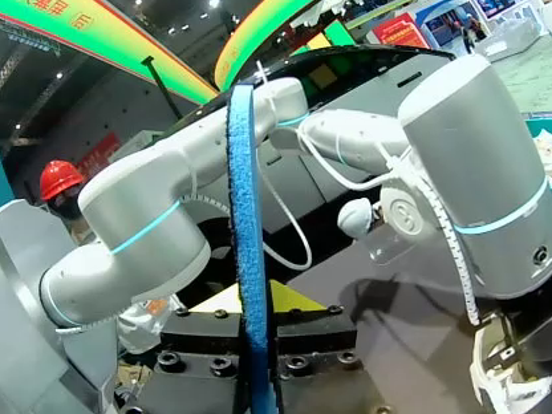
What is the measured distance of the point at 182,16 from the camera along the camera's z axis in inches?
217.34

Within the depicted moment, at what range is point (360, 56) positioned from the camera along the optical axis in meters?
2.395

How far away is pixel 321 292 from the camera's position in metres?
0.842

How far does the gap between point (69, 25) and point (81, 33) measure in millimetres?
369

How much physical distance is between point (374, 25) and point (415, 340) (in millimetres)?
7949

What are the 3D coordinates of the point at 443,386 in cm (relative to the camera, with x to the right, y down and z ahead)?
(27.3, 29.7, 32.5)

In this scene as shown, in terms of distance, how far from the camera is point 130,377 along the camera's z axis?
1368mm

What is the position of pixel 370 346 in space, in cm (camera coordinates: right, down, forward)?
(20.2, 29.9, 52.0)

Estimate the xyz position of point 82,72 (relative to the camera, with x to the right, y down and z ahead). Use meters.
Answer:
(-4.719, -3.214, 5.105)

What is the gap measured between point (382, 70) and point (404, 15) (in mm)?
5426

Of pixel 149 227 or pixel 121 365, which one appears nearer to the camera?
pixel 149 227

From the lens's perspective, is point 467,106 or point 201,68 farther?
point 201,68

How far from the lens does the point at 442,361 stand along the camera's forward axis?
0.372m

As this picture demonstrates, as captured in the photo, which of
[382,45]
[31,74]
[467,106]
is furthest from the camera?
[31,74]

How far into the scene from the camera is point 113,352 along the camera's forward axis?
43.1cm

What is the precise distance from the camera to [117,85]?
5.943m

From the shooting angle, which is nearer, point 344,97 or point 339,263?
point 339,263

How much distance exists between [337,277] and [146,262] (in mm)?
662

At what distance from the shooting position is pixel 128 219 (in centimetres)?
31.7

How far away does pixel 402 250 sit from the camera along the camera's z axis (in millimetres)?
765

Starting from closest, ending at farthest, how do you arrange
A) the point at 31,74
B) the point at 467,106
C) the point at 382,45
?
the point at 467,106, the point at 382,45, the point at 31,74

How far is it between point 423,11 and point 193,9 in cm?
612.0

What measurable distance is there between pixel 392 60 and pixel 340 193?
1457mm
